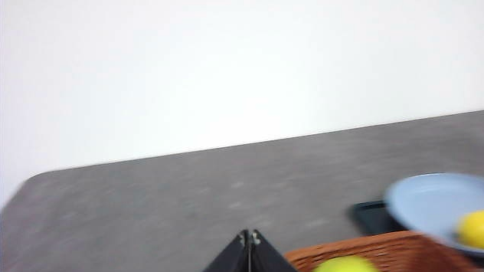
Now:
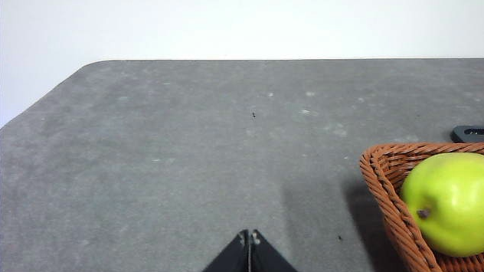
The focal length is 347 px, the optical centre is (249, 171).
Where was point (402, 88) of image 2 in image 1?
[311, 168]
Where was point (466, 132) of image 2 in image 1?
[362, 208]
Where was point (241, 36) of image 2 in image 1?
[171, 135]
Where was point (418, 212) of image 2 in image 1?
out of view
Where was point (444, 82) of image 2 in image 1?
[343, 157]
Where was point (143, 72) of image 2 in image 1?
[84, 181]
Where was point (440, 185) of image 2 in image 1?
out of view
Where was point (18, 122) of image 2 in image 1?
out of view
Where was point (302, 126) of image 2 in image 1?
[233, 222]
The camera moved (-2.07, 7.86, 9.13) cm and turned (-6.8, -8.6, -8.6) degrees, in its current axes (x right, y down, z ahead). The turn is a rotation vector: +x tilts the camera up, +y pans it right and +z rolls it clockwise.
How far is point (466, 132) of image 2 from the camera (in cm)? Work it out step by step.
Same point in image 1: (362, 208)
Lens distortion: small
With the camera's turn undone = (362, 208) rotated by (6.8, 8.6, 8.6) degrees = (417, 189)
Parallax in y = 189 - 132 = 57 px
Pixels from centre = 189 - 171 = 18 px
Depth = (focal length * move down - pixels from centre * move ahead) / parallax = (347 * 7.86 - 18 * 9.13) / 57 = (2727.42 - 164.34) / 57 = 2563.08 / 57 = 45.0 cm
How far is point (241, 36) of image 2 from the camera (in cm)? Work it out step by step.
Same point in image 1: (171, 135)
Lens distortion: small
With the camera's turn undone = (171, 135) rotated by (6.8, 8.6, 8.6) degrees = (232, 86)
Parallax in y = 86 - 36 = 50 px
Pixels from centre = 86 - 171 = -85 px
Depth = (focal length * move down - pixels from centre * move ahead) / parallax = (347 * 7.86 - (-85) * 9.13) / 50 = (2727.42 - (-776.05)) / 50 = 3503.47 / 50 = 70.1 cm
